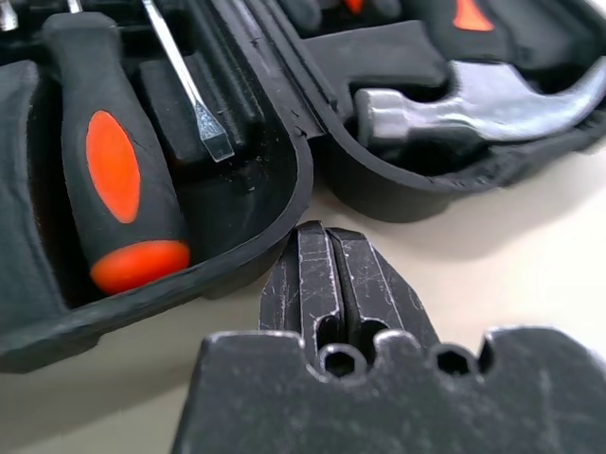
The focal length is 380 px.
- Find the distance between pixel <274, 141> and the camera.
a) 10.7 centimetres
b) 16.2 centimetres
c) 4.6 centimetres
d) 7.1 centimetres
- a
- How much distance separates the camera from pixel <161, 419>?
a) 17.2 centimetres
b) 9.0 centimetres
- b
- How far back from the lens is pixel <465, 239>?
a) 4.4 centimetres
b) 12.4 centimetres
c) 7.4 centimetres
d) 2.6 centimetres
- b
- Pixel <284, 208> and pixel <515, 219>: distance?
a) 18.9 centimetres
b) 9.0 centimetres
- b
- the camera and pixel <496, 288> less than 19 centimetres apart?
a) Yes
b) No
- a
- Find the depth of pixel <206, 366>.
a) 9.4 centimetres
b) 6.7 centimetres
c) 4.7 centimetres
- c
